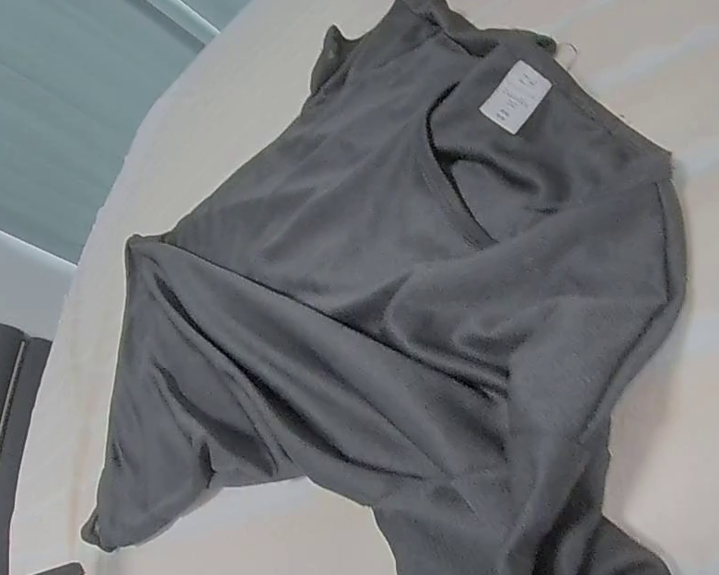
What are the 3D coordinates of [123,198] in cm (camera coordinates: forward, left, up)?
(111.2, 54.6, 21.7)

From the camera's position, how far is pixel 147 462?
1.261ft

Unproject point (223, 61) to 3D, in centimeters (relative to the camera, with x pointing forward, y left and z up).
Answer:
(102.0, 30.1, 48.1)

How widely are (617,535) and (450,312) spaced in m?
0.121

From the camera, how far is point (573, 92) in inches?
8.57

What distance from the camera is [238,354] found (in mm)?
339

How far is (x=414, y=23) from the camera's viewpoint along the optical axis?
0.366m

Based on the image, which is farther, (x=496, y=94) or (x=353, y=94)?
(x=353, y=94)

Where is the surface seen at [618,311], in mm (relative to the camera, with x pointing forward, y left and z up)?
(154, -91, -6)

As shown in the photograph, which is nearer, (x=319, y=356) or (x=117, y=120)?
(x=319, y=356)

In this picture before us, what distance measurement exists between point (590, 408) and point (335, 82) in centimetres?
36.8

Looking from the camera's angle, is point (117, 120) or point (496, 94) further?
point (117, 120)

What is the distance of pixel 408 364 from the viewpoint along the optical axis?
0.706 feet

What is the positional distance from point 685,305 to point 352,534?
172mm

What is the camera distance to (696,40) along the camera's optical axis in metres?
0.194

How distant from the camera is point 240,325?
35.5cm

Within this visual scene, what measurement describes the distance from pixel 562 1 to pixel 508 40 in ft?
0.280

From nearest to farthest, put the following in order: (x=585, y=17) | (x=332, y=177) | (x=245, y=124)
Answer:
(x=585, y=17) < (x=332, y=177) < (x=245, y=124)

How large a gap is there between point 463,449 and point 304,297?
0.167 metres

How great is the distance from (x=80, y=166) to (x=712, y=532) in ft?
8.365

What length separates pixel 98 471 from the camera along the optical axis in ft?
1.633

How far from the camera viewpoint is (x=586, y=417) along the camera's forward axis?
144mm

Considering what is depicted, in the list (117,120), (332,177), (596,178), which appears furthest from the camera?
(117,120)
